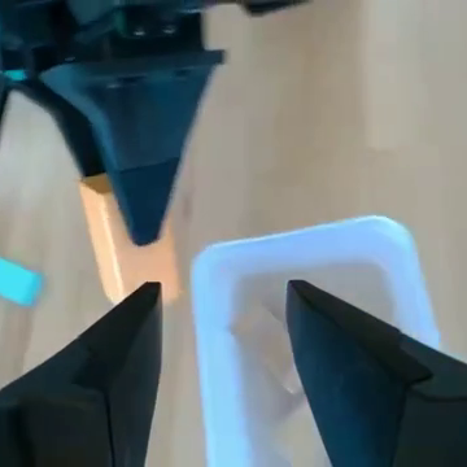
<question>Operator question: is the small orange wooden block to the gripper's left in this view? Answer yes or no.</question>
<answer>Yes</answer>
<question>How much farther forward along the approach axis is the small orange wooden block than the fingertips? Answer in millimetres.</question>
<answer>73</answer>
